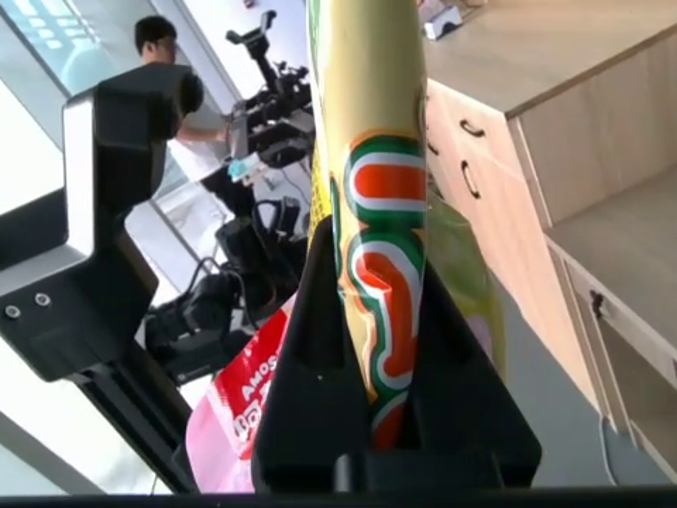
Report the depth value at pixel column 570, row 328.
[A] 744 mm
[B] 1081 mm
[B] 1081 mm
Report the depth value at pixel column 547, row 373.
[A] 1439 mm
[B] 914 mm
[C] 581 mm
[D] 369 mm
[A] 1439 mm
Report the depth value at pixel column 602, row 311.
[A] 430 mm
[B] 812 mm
[B] 812 mm
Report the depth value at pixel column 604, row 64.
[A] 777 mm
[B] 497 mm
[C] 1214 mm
[A] 777 mm
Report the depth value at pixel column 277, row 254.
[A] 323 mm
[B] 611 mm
[B] 611 mm
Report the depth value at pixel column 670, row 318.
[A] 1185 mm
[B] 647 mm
[B] 647 mm
